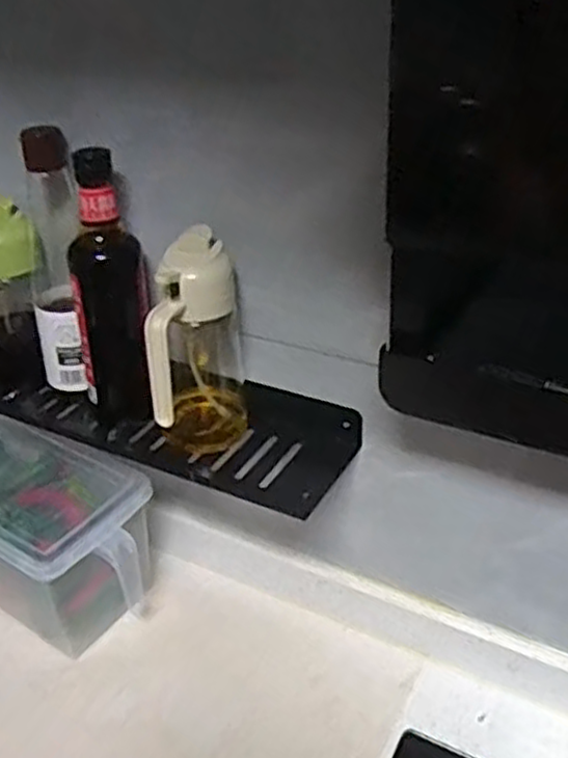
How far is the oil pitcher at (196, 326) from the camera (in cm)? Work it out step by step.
Endpoints: (188, 228), (206, 455)
Real span ≈ 19.1 cm
Span in the image = √((206 - 188)² + (455 - 228)²) = 228 px
Focal length ≈ 780 px
Depth = focal length × real span / span in the image = 780 × 19.1 / 228 = 65.3 cm
